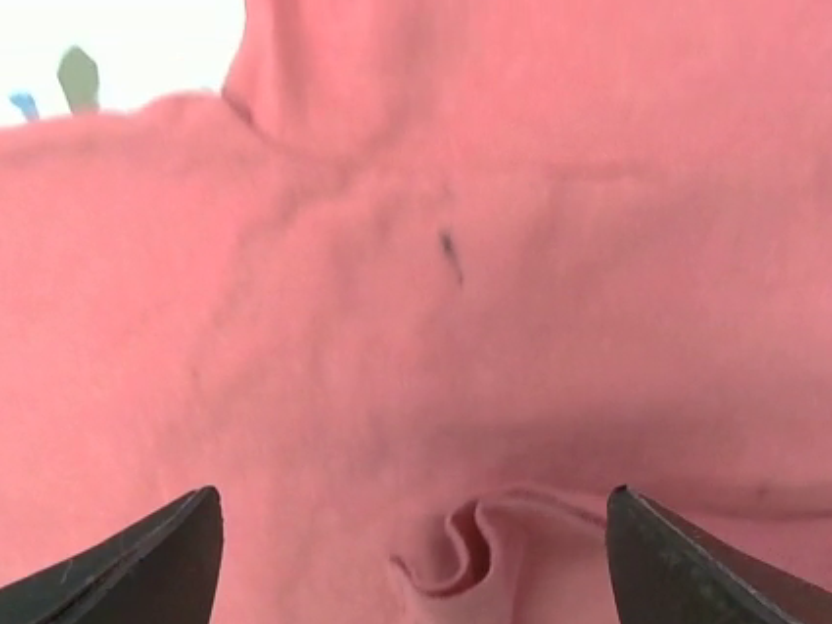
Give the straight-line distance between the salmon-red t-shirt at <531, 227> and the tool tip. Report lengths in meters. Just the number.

0.082

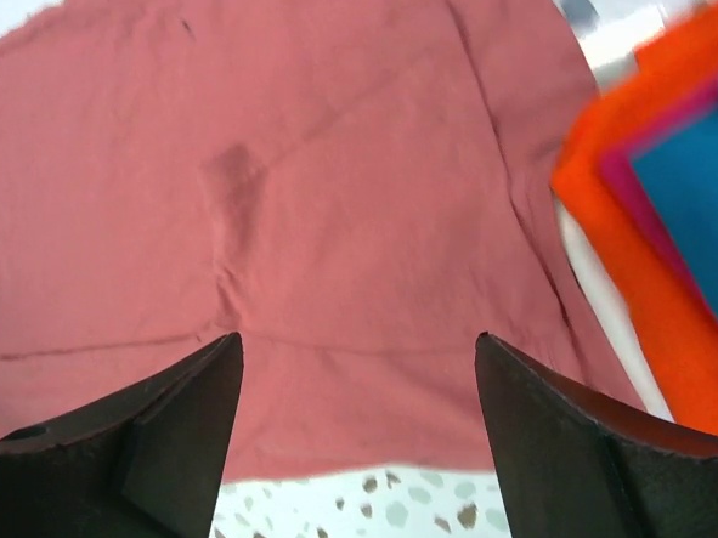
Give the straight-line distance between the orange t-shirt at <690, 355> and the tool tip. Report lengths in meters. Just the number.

0.138

